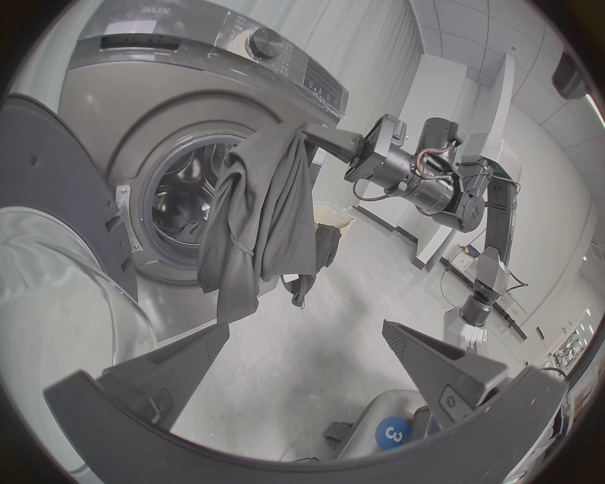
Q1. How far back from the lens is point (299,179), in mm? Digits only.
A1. 187

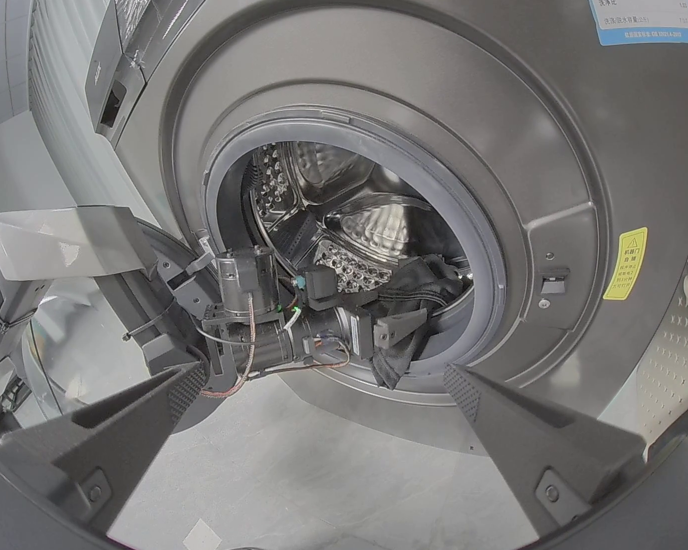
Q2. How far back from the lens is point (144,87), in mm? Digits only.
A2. 167

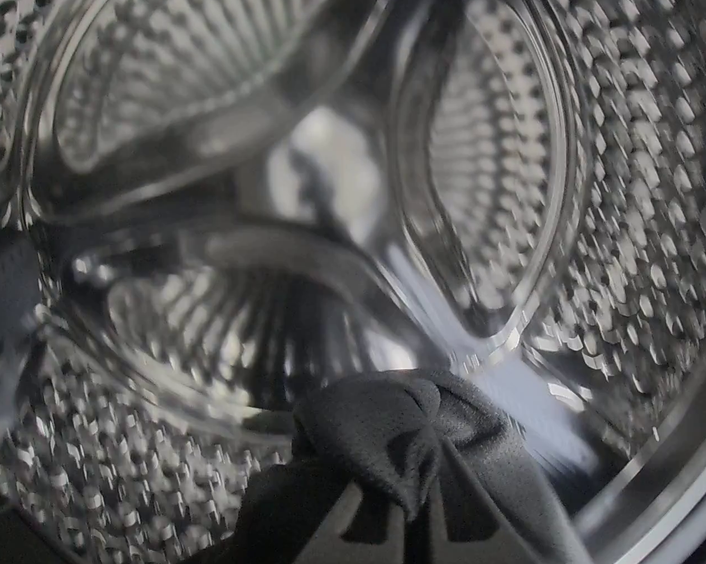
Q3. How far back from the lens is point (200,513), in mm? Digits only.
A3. 175

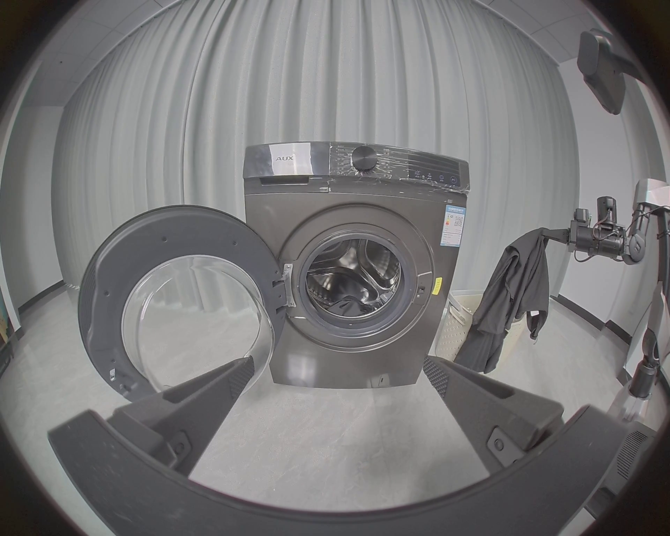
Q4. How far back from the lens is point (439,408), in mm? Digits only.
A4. 544

